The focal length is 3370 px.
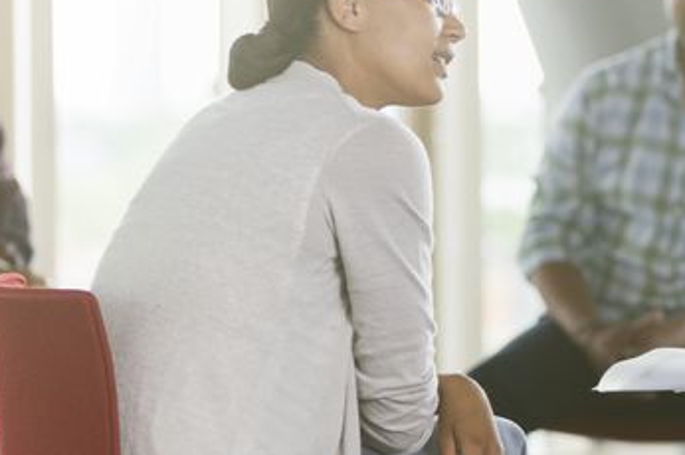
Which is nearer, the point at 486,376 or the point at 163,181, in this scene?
the point at 163,181

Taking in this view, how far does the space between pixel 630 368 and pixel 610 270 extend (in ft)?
11.7

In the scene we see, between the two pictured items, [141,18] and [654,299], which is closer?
[654,299]

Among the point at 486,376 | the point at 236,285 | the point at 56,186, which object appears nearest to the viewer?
the point at 236,285

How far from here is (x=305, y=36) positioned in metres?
4.23

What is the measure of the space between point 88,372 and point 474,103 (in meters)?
7.30

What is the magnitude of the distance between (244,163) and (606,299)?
141 inches

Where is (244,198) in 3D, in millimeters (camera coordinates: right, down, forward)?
(-111, -32, 3811)

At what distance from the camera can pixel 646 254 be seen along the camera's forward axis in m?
7.30

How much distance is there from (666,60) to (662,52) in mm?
35

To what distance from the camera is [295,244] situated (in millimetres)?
3776

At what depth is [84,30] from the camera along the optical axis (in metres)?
10.00

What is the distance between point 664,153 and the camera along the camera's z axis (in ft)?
24.4

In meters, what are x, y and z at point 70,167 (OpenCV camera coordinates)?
(-0.80, -0.18, 9.97)

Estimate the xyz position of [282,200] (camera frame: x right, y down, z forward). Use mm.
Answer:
(-68, -30, 3786)

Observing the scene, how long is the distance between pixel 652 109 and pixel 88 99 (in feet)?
9.56

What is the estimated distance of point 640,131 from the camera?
7.47 m

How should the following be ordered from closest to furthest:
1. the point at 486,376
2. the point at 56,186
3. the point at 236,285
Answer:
the point at 236,285, the point at 486,376, the point at 56,186

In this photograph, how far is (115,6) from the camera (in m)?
10.1

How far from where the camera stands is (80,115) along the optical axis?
393 inches

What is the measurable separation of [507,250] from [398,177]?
7150 mm

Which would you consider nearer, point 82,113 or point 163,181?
point 163,181

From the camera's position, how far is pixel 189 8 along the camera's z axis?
10.2m
